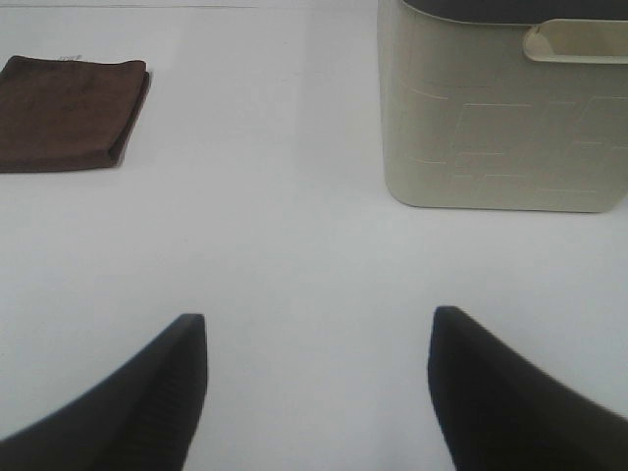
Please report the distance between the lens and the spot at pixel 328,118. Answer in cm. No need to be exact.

54 centimeters

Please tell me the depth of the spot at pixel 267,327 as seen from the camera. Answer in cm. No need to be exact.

38 centimeters

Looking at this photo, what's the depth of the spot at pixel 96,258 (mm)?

424 millimeters

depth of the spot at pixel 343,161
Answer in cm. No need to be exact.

50 centimeters

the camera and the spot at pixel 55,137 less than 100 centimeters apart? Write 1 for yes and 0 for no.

1

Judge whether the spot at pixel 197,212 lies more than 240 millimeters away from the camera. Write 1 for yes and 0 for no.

1

